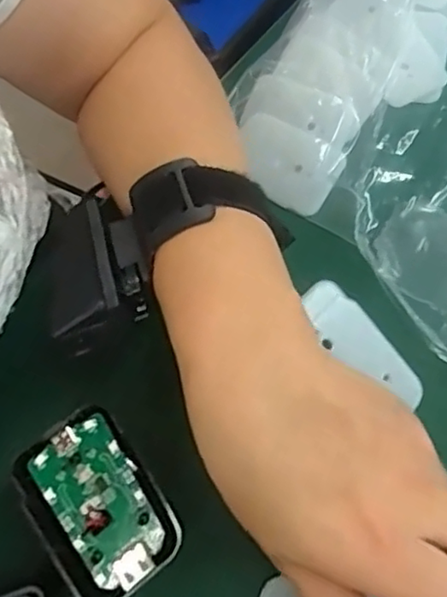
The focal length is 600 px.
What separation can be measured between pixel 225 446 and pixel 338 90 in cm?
20.7

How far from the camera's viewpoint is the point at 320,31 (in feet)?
1.13

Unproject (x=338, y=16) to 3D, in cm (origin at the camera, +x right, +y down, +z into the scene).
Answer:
(7.2, -17.9, 34.8)

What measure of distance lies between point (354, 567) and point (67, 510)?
0.13 metres

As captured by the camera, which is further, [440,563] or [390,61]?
[390,61]

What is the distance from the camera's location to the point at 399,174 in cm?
33.1

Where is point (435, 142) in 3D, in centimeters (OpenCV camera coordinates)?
(12.8, -9.2, 33.5)

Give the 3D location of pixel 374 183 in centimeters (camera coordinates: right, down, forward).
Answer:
(8.7, -6.5, 33.1)

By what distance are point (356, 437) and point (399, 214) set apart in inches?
5.60

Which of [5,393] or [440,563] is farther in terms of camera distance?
[5,393]

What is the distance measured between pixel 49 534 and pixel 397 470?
0.15m

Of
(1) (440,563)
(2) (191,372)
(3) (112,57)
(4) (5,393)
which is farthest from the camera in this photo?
(4) (5,393)

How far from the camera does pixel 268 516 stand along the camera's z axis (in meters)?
0.22

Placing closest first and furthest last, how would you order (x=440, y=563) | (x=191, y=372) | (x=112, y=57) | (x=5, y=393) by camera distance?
(x=440, y=563)
(x=191, y=372)
(x=112, y=57)
(x=5, y=393)

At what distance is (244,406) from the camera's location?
0.22 metres

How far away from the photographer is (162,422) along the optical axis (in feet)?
1.04

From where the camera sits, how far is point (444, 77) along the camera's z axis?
0.34 meters

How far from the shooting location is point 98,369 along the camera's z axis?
12.75 inches

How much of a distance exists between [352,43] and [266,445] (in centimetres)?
24.1

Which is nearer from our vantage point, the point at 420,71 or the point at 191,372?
the point at 191,372

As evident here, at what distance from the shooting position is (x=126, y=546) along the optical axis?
0.28 meters

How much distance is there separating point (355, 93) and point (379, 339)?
14.6 cm

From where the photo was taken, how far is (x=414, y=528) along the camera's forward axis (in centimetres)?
20.9
